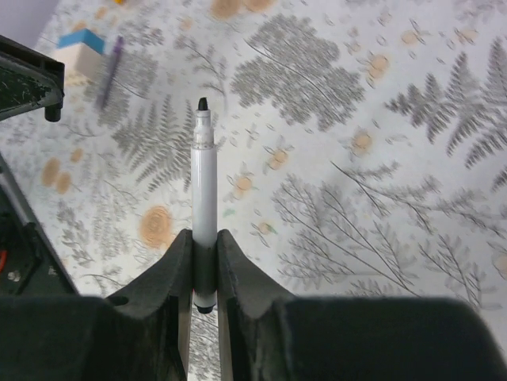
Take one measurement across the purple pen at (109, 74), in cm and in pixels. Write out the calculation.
Physical size ≈ 9.7 cm
Endpoints: (99, 108), (121, 36)
Size in the image = √((121 − 99)² + (108 − 36)²) = 75 px
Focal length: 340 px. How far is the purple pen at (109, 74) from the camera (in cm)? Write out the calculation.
Distance = focal length × physical size ÷ size in the image = 340 × 9.7 ÷ 75 = 44.0 cm
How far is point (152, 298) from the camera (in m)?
0.075
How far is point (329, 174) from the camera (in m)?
0.244
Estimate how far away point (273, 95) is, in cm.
28.8
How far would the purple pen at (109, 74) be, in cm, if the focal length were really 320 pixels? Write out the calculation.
Distance = focal length × physical size ÷ size in the image = 320 × 9.7 ÷ 75 = 41.4 cm
